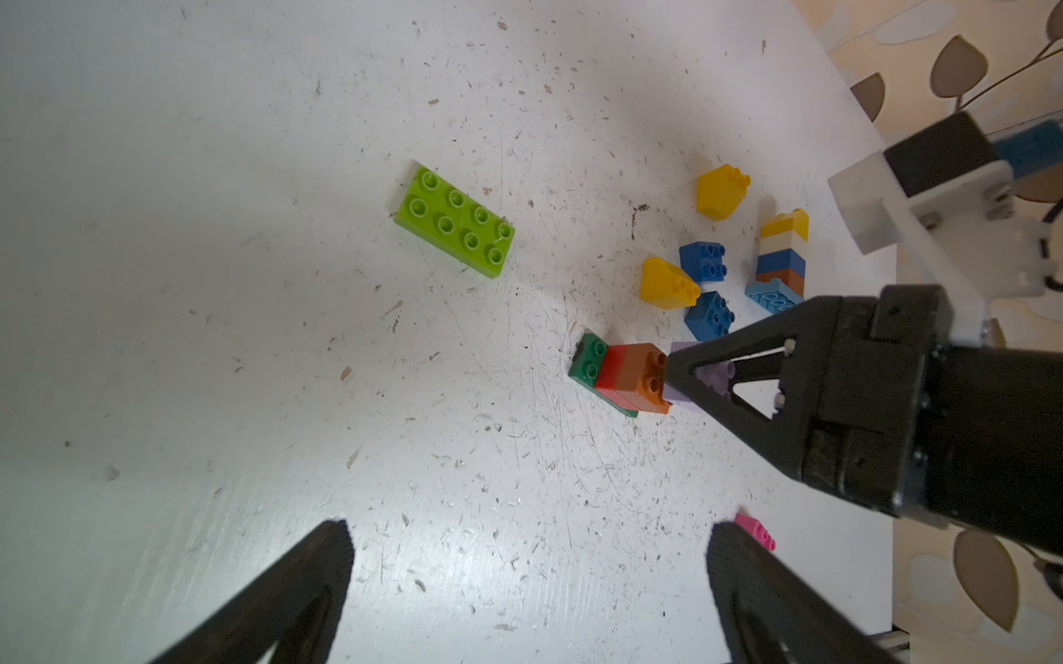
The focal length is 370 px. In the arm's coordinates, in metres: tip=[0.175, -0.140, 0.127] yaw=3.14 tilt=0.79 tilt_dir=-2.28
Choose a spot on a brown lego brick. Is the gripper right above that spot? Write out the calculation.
Brown lego brick: pixel (795, 282)
Spot straight below the gripper: (405, 457)
Gap right in the picture ≈ 0.357 m
Gap up in the picture ≈ 0.122 m
Picture right, in the arm's axes = (cos(yaw), sin(yaw)) = (cos(3.14), sin(3.14)) = (-1.000, 0.002)
Picture up, in the arm's axes = (-sin(yaw), cos(yaw)) = (-0.002, -1.000)
Move = gap right * picture right + gap up * picture up = 0.357 * (-1.000, 0.002) + 0.122 * (-0.002, -1.000) = (-0.357, -0.121) m
Target = tip + move = (0.175, -0.140) + (-0.357, -0.121) = (-0.182, -0.261) m
Length of the move = sqrt((-0.357)^2 + (-0.121)^2) = 0.377 m
Lined up (within 0.02 m)? 0.377 >= 0.02, so no
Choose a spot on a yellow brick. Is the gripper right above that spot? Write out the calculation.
Yellow brick: pixel (670, 289)
Spot straight below the gripper: (405, 457)
Gap right in the picture ≈ 0.184 m
Gap up in the picture ≈ 0.099 m
Picture right, in the arm's axes = (cos(yaw), sin(yaw)) = (cos(3.14), sin(3.14)) = (-1.000, 0.002)
Picture up, in the arm's axes = (-sin(yaw), cos(yaw)) = (-0.002, -1.000)
Move = gap right * picture right + gap up * picture up = 0.184 * (-1.000, 0.002) + 0.099 * (-0.002, -1.000) = (-0.184, -0.099) m
Target = tip + move = (0.175, -0.140) + (-0.184, -0.099) = (-0.009, -0.239) m
Length of the move = sqrt((-0.184)^2 + (-0.099)^2) = 0.209 m
Lined up (within 0.02 m)? 0.209 >= 0.02, so no
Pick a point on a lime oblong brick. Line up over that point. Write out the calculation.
Lime oblong brick: pixel (440, 215)
Spot straight below the gripper: (405, 457)
Gap right in the picture ≈ 0.012 m
Gap up in the picture ≈ 0.121 m
Picture right, in the arm's axes = (cos(yaw), sin(yaw)) = (cos(3.14), sin(3.14)) = (-1.000, 0.002)
Picture up, in the arm's axes = (-sin(yaw), cos(yaw)) = (-0.002, -1.000)
Move = gap right * picture right + gap up * picture up = 0.012 * (-1.000, 0.002) + 0.121 * (-0.002, -1.000) = (-0.012, -0.121) m
Target = tip + move = (0.175, -0.140) + (-0.012, -0.121) = (0.163, -0.261) m
Length of the move = sqrt((-0.012)^2 + (-0.121)^2) = 0.122 m
Already lined up (within 0.02 m)? 0.122 >= 0.02, so no
